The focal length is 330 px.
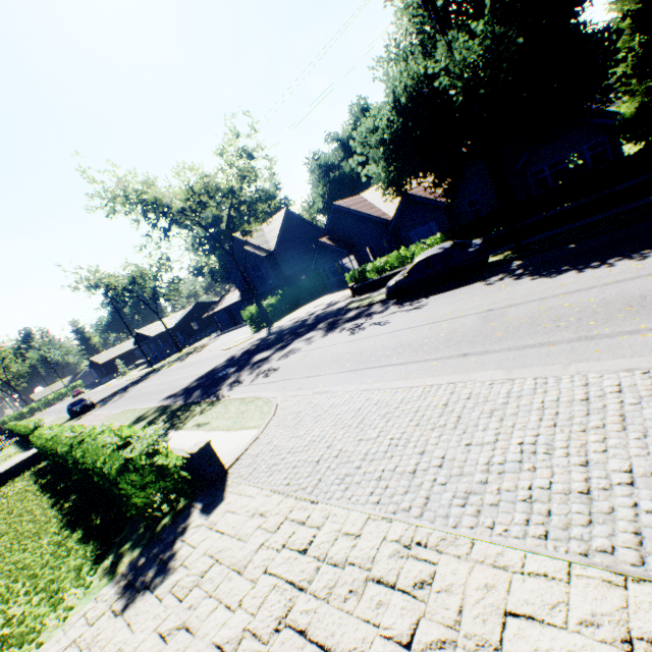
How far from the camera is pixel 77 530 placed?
852cm

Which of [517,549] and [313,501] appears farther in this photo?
[313,501]

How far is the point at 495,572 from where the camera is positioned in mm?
3264

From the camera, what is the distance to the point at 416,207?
87.8ft

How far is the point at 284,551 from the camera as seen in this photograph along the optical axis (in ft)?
15.6

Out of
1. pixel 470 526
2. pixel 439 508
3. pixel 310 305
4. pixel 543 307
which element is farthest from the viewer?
pixel 310 305

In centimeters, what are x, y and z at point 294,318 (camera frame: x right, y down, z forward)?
(-267, -66, 2805)

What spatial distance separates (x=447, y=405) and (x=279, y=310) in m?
28.9

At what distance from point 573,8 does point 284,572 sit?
19276 millimetres

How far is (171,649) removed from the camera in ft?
13.5

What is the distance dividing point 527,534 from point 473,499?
71cm

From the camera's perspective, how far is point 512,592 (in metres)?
3.04

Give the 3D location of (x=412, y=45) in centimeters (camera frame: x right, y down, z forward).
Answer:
(440, -1435, 1667)

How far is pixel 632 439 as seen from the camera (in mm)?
3811

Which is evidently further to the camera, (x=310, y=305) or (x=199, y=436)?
(x=310, y=305)

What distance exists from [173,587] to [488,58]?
1677cm

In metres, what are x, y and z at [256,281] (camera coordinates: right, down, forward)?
(-9.03, -5.73, 42.19)

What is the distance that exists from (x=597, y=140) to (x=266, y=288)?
3316cm

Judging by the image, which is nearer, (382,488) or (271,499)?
(382,488)

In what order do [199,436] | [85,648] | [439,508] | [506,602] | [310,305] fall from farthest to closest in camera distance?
1. [310,305]
2. [199,436]
3. [85,648]
4. [439,508]
5. [506,602]

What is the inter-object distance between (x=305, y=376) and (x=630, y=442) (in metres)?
9.13

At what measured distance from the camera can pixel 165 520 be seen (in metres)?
7.10

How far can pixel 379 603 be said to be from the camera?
349 cm
